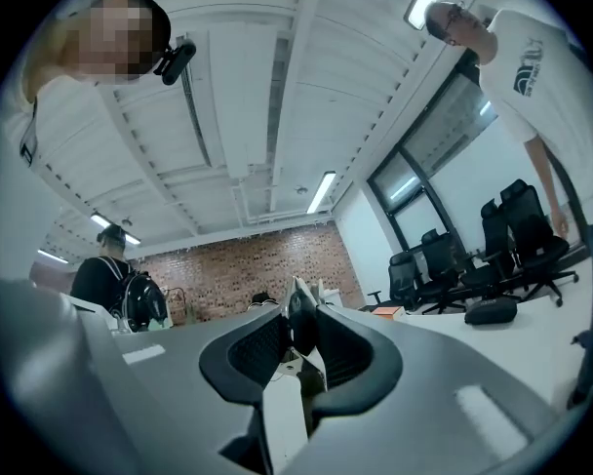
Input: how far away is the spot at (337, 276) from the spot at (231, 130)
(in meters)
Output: My estimate is 3.331 meters.
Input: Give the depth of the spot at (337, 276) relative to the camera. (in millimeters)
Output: It's roughly 3330 millimeters from the lens.
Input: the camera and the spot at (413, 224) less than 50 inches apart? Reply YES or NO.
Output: NO
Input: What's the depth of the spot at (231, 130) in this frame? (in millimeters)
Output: Approximately 1183 millimeters.
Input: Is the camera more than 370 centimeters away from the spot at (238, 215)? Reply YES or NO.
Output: NO
